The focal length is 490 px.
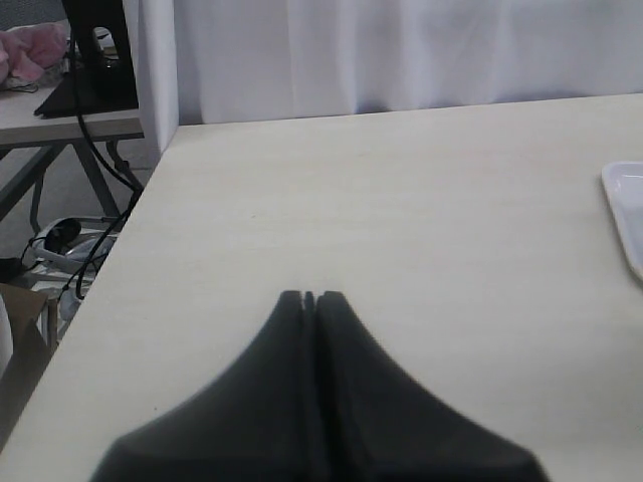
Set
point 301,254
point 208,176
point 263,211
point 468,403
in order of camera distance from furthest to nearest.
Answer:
point 208,176 > point 263,211 > point 301,254 > point 468,403

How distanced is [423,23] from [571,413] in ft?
1.561

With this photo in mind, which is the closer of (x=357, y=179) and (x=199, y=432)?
(x=199, y=432)

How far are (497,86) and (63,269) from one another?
0.981m

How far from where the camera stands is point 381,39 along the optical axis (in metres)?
0.619

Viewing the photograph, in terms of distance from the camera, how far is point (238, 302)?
394 millimetres

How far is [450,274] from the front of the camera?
39.4 centimetres

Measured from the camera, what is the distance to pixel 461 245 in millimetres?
423

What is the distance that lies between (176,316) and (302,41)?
1.268 ft

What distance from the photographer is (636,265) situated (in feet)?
1.221

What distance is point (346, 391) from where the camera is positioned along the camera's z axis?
0.244ft

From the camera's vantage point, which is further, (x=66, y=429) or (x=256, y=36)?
(x=256, y=36)

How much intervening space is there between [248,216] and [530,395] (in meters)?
0.300

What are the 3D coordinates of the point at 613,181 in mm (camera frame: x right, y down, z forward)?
(276, -35, 470)

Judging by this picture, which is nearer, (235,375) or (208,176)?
(235,375)

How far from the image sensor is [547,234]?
16.69 inches

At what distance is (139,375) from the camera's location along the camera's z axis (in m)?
0.344

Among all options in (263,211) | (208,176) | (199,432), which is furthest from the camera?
(208,176)

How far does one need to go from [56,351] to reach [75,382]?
0.131 ft

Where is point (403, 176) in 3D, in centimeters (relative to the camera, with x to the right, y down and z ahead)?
(8.9, -4.5, 52.7)

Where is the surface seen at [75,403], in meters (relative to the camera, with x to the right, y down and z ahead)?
(-0.162, 0.122, 0.331)

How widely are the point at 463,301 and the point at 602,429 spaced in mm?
119

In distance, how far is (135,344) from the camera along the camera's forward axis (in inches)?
14.55
